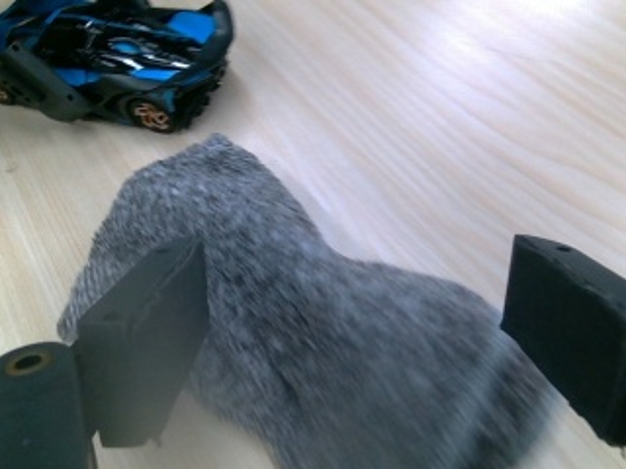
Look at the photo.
Ranking the surface at (x=71, y=178) and the grey fuzzy sock located at (x=317, y=323) by depth, the farther comes out as the surface at (x=71, y=178).
The direct distance between the surface at (x=135, y=88) and the surface at (x=572, y=329) works out to 19.5 cm.
The scene depth at the surface at (x=609, y=417) is 6.9 cm.
Of the surface at (x=585, y=212) and the surface at (x=572, y=329), the one sitting further away is the surface at (x=585, y=212).
The actual distance between the grey fuzzy sock located at (x=317, y=323) and the surface at (x=585, y=212) is close to 14.1 cm.
Measured from the camera, the surface at (x=456, y=280) is 17.5 cm away.
